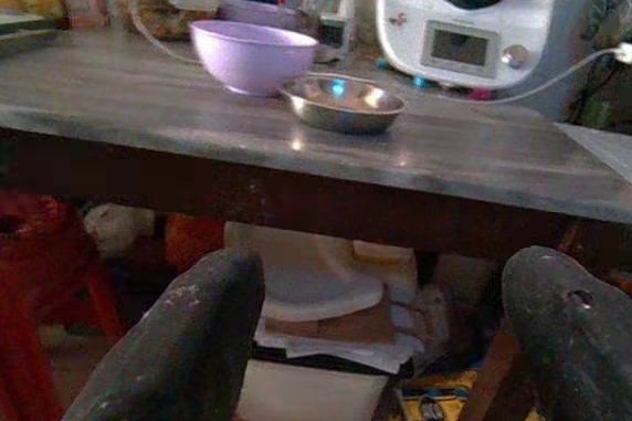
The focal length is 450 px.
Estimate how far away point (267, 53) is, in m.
0.47
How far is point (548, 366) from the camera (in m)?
0.07
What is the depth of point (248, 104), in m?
0.49
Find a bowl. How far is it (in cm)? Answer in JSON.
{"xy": [251, 59], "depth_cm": 47.3}
